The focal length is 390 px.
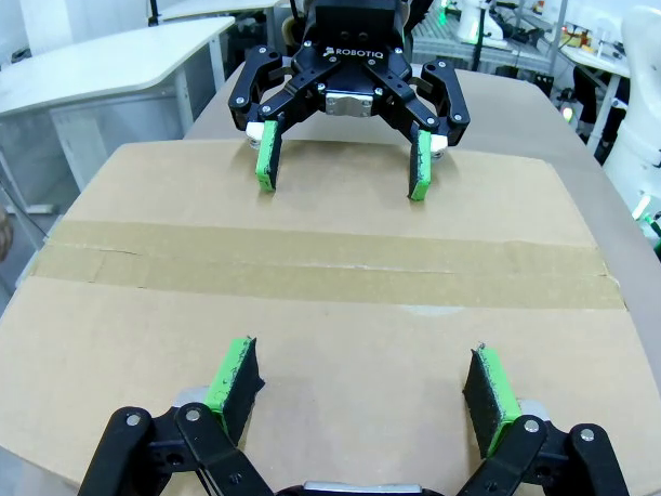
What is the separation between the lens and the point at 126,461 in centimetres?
7.5

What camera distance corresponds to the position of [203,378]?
5.49 inches

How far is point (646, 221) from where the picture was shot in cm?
66.1

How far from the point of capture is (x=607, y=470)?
0.07 m

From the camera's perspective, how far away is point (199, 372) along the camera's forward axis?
0.14 m

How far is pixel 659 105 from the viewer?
1.661ft

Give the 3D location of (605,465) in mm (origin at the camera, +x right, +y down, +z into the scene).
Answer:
(72, 55, 72)

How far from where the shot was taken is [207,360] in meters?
0.14

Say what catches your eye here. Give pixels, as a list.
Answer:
- box [311, 317]

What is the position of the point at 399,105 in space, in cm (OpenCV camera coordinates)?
(4.4, -9.1, 23.6)

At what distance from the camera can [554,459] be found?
82 millimetres
